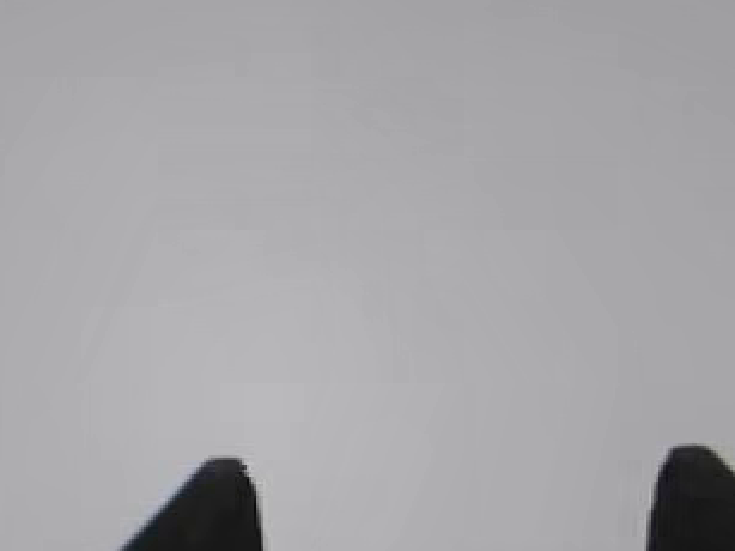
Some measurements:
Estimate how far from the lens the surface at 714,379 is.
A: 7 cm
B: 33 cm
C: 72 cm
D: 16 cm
B
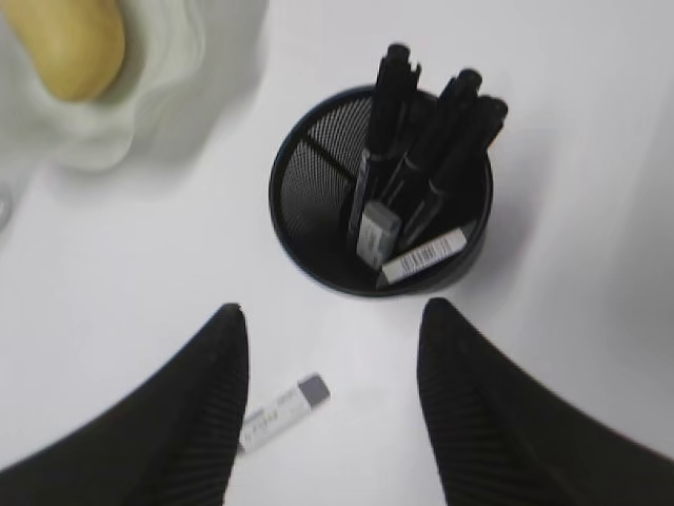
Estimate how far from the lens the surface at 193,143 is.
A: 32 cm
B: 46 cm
A
